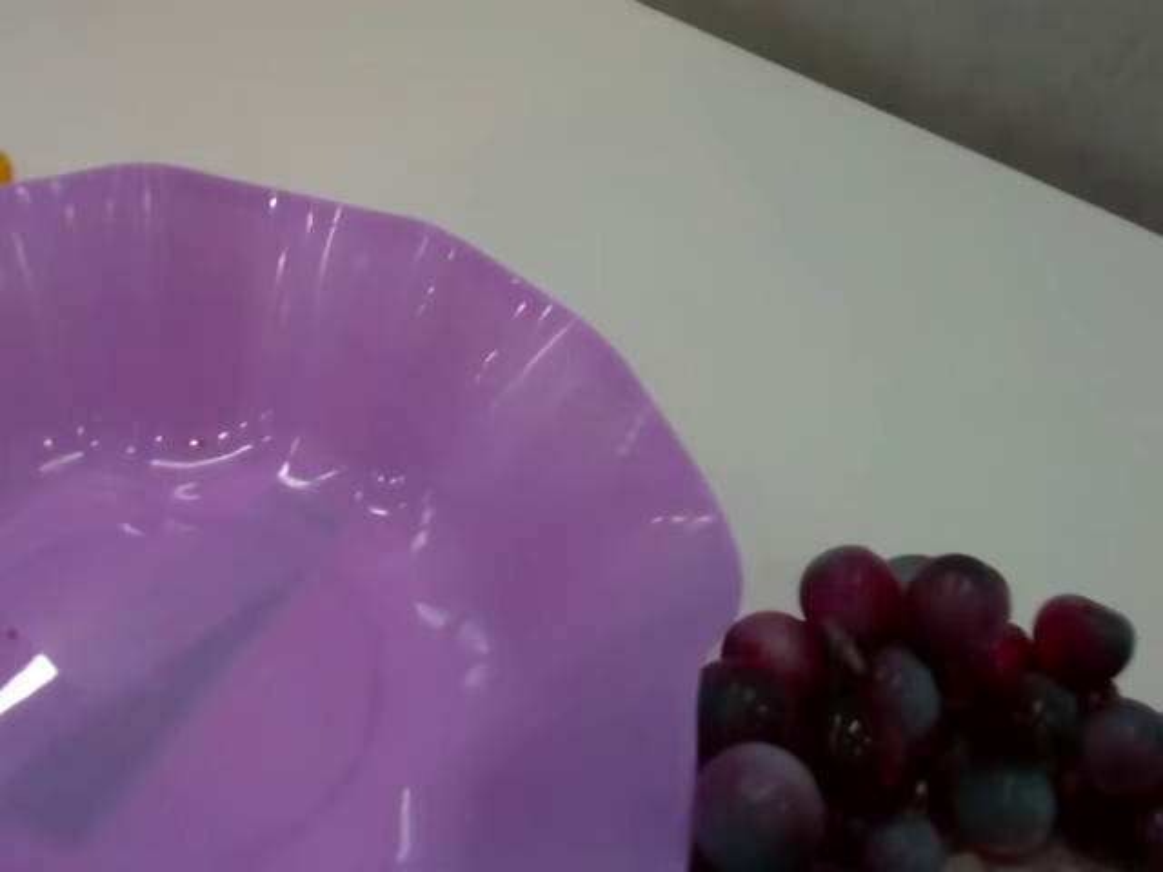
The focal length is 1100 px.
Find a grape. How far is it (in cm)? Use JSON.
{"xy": [1083, 644], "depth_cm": 21.2}
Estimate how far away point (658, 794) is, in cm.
17.9
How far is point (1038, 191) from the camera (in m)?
0.497
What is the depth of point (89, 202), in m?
0.254
